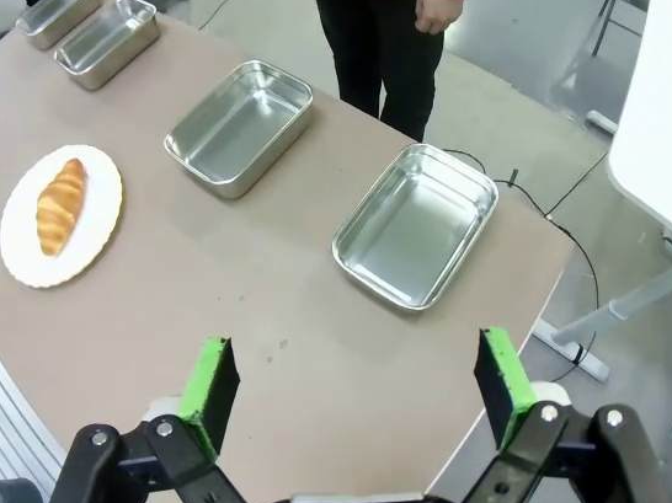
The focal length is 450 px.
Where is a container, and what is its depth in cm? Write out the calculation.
Location: (254, 114)
Opposite edges: (195, 175), (290, 75)
Size in pixels = √((290 - 195)² + (175 - 75)²) = 138 px
Physical size ≈ 18.7 cm
Depth = focal length × physical size / size in pixels = 450 × 18.7 / 138 = 61.0 cm
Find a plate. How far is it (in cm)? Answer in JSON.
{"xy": [41, 271], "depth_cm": 51.7}
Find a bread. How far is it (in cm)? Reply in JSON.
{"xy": [59, 203], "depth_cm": 52.3}
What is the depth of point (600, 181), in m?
1.55
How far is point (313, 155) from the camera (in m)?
0.58
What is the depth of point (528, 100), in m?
1.75
